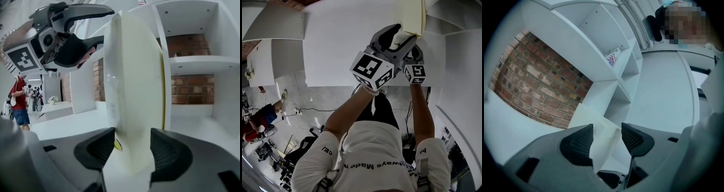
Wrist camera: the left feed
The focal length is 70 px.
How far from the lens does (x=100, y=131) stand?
82 mm

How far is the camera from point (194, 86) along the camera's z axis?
0.928 feet

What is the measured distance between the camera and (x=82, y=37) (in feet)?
1.248

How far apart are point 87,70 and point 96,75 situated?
0.451ft

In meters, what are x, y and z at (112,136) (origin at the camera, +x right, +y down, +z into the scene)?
(-0.012, 0.055, 0.091)

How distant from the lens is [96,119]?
464mm

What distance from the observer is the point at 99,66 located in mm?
762

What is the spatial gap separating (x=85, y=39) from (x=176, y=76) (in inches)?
18.49

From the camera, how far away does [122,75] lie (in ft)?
0.277

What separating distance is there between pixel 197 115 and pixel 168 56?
394 millimetres

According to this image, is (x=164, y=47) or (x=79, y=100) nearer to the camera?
(x=164, y=47)

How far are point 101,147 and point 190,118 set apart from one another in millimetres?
442

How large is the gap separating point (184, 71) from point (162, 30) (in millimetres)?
201

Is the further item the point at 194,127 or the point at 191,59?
the point at 194,127

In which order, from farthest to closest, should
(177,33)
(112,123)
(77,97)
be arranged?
1. (77,97)
2. (177,33)
3. (112,123)

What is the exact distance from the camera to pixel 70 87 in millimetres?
564

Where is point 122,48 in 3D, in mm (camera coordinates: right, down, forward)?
(2, -61, 81)

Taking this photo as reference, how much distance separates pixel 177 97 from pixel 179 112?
92 mm

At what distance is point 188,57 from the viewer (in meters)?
0.114

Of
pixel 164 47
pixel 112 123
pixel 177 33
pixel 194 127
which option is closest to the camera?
pixel 112 123

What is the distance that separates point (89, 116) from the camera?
0.517m

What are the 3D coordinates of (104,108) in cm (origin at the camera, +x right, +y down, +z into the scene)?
(-14.3, 11.6, 65.1)

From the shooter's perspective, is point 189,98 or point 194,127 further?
point 189,98
